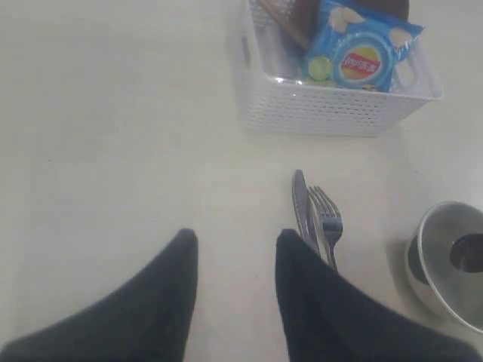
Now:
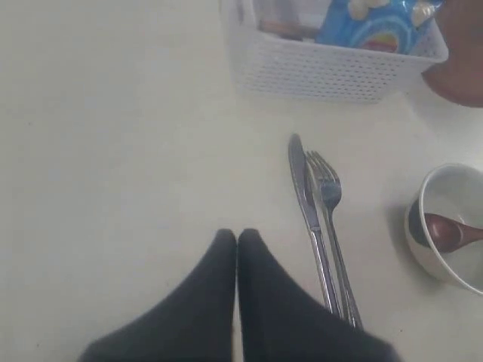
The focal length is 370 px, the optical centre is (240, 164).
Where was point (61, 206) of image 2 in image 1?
[72, 238]
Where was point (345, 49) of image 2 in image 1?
[345, 91]
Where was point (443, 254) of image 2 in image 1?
[441, 291]
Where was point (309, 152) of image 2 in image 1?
[311, 187]
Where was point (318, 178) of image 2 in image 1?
[319, 213]
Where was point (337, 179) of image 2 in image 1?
[338, 215]
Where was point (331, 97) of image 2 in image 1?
[333, 133]
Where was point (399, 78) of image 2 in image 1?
[398, 116]
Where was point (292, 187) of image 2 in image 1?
[294, 221]
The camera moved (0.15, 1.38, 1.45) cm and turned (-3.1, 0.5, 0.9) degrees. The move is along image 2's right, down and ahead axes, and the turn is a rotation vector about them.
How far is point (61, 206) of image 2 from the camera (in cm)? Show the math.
In image 1: (72, 238)
Lens distortion: small
Corrected for the turn = (72, 238) rotated by (3.1, -0.5, -0.9) degrees = (71, 220)
Shift in y = 220 - 206 = 14 px
Pixels from centre = 220 - 164 = 56 px
Depth = (focal length · move down - pixels from centre · move ahead) / shift = (370 · 1.38 - 56 · 1.45) / 14 = (510.6 - 81.2) / 14 = 429.4 / 14 = 30.7 cm
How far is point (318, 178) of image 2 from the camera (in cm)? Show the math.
In image 1: (319, 213)
Lens distortion: small
Corrected for the turn = (319, 213) rotated by (3.1, -0.5, -0.9) degrees = (316, 191)
Shift in y = 191 - 178 = 13 px
Pixels from centre = 191 - 164 = 27 px
Depth = (focal length · move down - pixels from centre · move ahead) / shift = (370 · 1.38 - 27 · 1.45) / 13 = (510.6 - 39.15) / 13 = 471.45 / 13 = 36.3 cm
